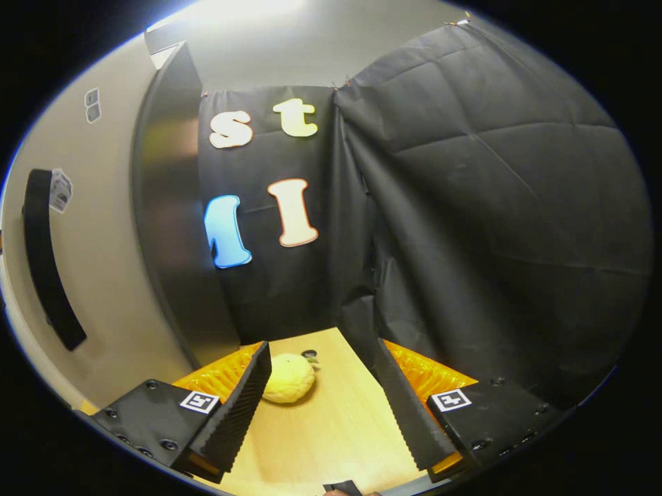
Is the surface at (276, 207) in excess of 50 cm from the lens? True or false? True
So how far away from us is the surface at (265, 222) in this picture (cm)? 82.7 cm
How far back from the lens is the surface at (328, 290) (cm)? 99.6 cm
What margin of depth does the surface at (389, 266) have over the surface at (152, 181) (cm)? 67.0 cm
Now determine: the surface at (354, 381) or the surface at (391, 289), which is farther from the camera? The surface at (391, 289)
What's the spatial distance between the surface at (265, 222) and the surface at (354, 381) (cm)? 70.4 cm
